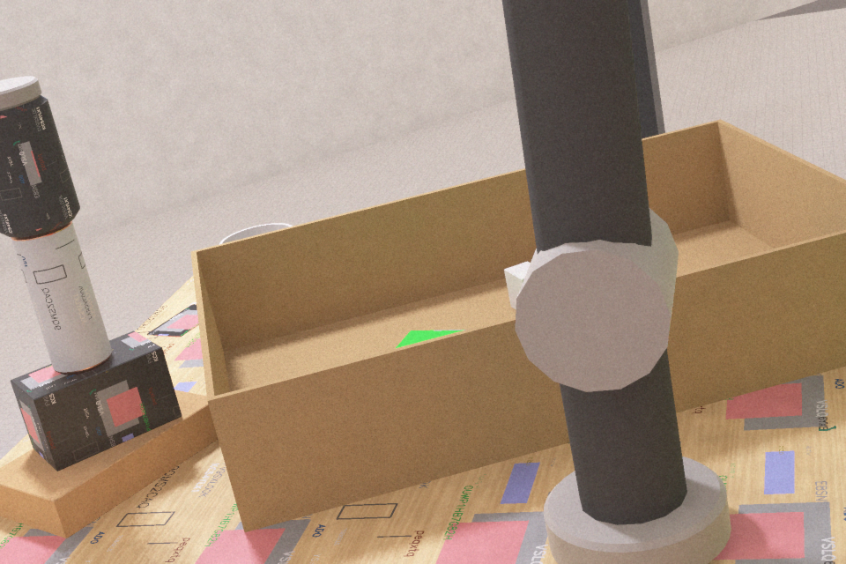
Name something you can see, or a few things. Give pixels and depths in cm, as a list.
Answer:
- box (97, 402): 116.0 cm

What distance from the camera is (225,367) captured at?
136.5 cm

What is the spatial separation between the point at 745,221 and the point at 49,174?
0.757 m

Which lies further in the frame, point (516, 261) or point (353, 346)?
point (516, 261)

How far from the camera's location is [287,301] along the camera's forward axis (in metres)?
1.428

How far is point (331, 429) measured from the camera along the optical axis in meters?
1.052

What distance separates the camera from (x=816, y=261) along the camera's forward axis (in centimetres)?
109.1

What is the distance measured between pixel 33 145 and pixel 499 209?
543 millimetres

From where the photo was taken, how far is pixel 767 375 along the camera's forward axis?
111.6 cm

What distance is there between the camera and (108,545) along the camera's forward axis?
1.091m

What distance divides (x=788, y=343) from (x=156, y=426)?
0.561 m

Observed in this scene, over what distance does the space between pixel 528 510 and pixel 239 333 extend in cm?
51.6

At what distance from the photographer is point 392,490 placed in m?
1.080

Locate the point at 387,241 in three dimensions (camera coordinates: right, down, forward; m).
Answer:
(-0.039, -0.044, 1.429)

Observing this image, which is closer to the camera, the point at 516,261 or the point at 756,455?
the point at 756,455

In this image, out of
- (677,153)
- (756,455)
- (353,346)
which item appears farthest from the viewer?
(677,153)

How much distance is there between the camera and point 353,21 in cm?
473.7

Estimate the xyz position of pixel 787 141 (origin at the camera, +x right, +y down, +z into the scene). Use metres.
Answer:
(1.089, -0.420, 3.944)
